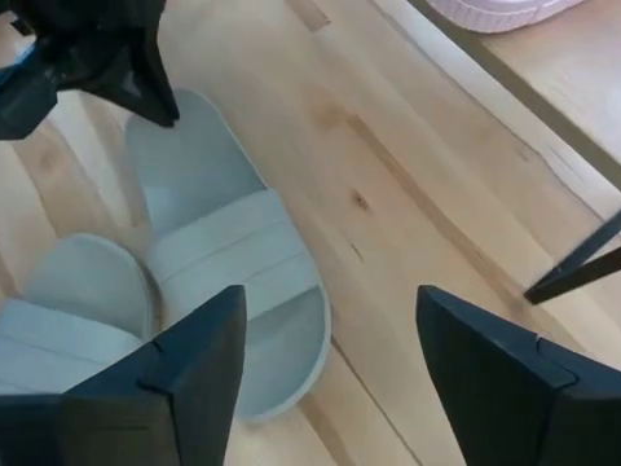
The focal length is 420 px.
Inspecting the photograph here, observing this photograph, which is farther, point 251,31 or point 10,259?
point 251,31

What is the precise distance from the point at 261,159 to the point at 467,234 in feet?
0.581

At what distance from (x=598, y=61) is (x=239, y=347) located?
222 millimetres

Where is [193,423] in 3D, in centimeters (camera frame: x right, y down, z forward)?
(-1.8, 2.9, 6.4)

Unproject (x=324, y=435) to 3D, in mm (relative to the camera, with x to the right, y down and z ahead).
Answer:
(9, 137, 284)

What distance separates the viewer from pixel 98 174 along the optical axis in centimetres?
34.9

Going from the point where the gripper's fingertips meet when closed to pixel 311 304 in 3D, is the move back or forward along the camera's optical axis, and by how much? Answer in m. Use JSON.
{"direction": "forward", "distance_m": 0.180}

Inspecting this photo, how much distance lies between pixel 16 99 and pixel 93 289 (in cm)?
14.2

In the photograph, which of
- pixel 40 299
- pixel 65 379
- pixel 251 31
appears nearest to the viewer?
pixel 65 379

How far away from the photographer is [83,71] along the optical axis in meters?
0.237

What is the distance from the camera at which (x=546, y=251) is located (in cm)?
32.8

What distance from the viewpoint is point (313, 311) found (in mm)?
289

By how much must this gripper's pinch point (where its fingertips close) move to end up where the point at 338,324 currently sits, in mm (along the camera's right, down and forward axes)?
(12, 48, 199)

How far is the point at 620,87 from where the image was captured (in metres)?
0.201

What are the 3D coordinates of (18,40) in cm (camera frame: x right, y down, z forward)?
(-28.0, -18.4, 39.4)

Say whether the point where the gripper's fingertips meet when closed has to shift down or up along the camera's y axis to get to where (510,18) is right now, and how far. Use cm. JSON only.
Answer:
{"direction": "up", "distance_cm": 11.7}

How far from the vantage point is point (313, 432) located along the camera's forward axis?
28.4 centimetres

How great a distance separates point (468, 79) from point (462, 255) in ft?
0.548

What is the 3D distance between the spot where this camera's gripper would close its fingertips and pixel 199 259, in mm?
181

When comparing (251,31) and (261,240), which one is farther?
(251,31)

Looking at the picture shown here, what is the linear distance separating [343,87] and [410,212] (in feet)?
0.430

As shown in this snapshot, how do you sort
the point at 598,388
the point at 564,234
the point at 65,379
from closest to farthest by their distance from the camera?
the point at 598,388, the point at 65,379, the point at 564,234

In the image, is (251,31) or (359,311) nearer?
(359,311)

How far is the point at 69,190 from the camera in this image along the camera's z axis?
13.53 inches

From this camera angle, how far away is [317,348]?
0.282 metres

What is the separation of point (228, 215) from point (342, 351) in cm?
12.6

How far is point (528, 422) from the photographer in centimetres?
6.5
